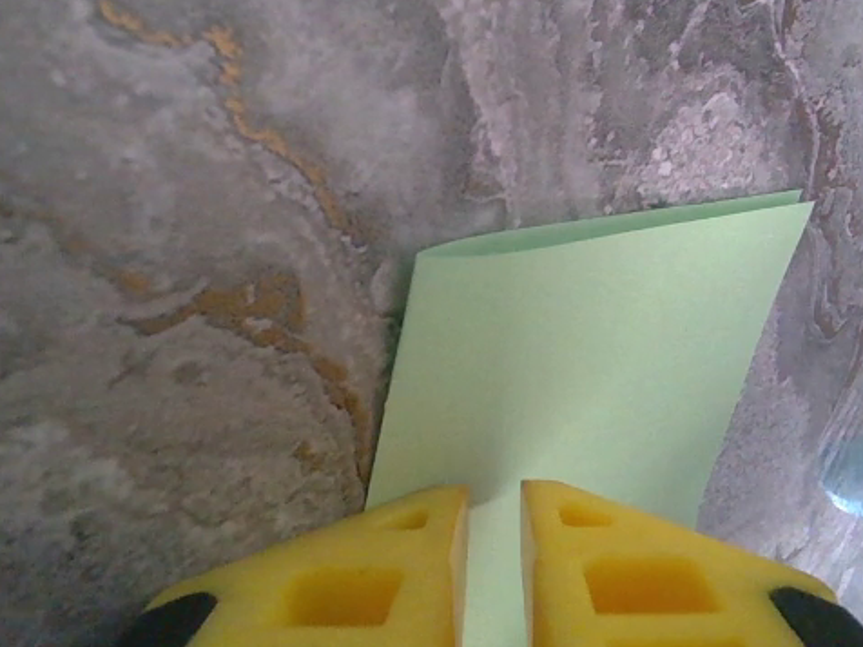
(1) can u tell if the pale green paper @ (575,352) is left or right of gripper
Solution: right
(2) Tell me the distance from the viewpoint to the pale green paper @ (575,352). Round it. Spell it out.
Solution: ten centimetres
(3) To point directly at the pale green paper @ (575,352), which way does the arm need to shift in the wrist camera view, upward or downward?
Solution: up
